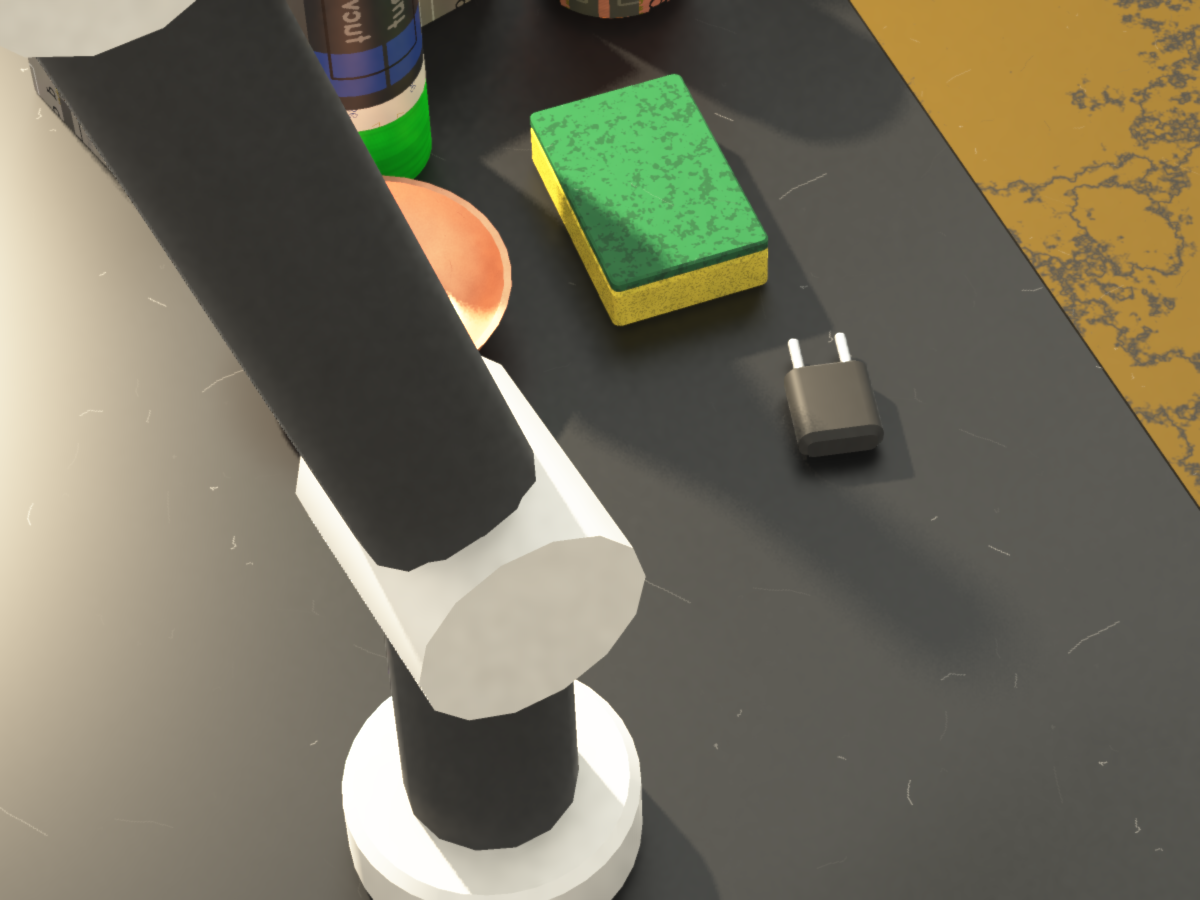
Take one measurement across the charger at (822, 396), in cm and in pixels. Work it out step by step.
Actual size ~ 3.4 cm
Opposite edges: (788, 404), (871, 385)
Apparent size = sqrt((871 - 788)**2 + (404 - 385)**2) = 85 px
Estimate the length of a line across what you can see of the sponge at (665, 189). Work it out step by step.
Actual size ~ 7.2 cm
Opposite edges: (570, 236), (726, 160)
Apparent size = sqrt((726 - 570)**2 + (236 - 160)**2) = 174 px
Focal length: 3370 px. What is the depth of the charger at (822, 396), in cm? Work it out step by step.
Distance from the camera = focal length * actual size / apparent size = 3370 * 3.4 / 85 = 134.8 cm
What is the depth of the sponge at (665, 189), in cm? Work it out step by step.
Distance from the camera = focal length * actual size / apparent size = 3370 * 7.2 / 174 = 139.4 cm
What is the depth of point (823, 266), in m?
1.383
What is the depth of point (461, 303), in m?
1.365
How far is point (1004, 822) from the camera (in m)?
1.212
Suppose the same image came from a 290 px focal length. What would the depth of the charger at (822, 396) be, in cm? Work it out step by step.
Distance from the camera = focal length * actual size / apparent size = 290 * 3.4 / 85 = 11.6 cm
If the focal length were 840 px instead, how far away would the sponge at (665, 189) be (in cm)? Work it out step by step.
Distance from the camera = focal length * actual size / apparent size = 840 * 7.2 / 174 = 34.8 cm
